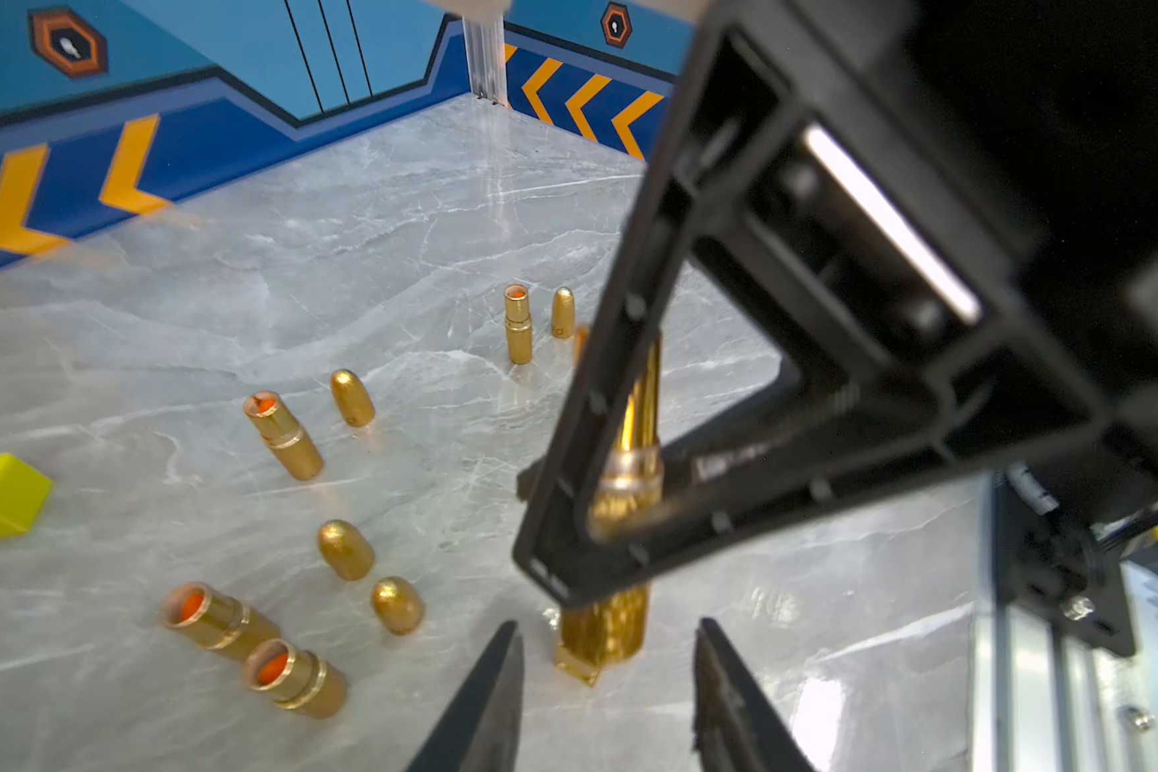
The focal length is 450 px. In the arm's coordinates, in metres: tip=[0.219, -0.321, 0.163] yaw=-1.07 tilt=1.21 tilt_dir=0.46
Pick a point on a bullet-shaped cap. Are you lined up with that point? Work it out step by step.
Bullet-shaped cap: pixel (348, 554)
Where the gripper would land if it went straight down: (611, 642)
Gap right in the image ≈ -0.117 m
Gap up in the image ≈ 0.067 m
Image right, in the arm's axes = (cos(yaw), sin(yaw)) = (cos(-1.07), sin(-1.07)) = (0.480, -0.877)
Image up, in the arm's axes = (-sin(yaw), cos(yaw)) = (0.877, 0.480)
Move = gap right × image right + gap up × image up = -0.117 × (0.480, -0.877) + 0.067 × (0.877, 0.480) = (0.003, 0.135) m
Target = tip + move = (0.219, -0.321) + (0.003, 0.135) = (0.222, -0.186) m
Distance to move = √(0.003² + 0.135²) = 0.135 m
Lined up (within 0.02 m)? 0.135 ≥ 0.02, so no
